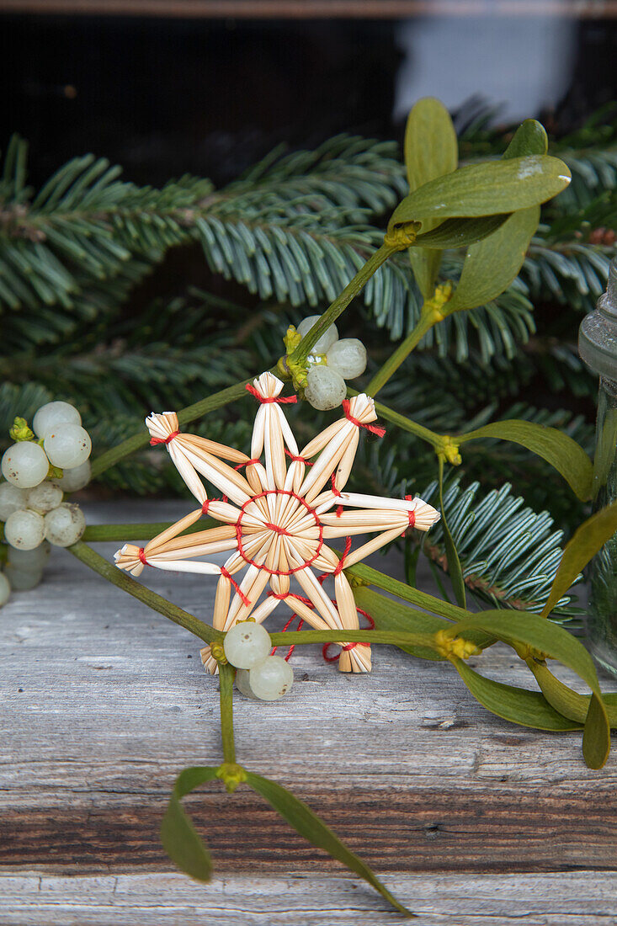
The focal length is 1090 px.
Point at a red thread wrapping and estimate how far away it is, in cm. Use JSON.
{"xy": [278, 530], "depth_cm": 22.1}
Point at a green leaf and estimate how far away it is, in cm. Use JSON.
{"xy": [425, 168], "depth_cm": 23.8}
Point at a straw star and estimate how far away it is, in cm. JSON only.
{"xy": [279, 518], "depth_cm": 22.0}
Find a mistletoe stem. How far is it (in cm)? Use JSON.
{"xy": [183, 418], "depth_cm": 22.6}
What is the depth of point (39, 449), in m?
0.23
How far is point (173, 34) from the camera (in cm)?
30.7
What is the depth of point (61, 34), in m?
0.31
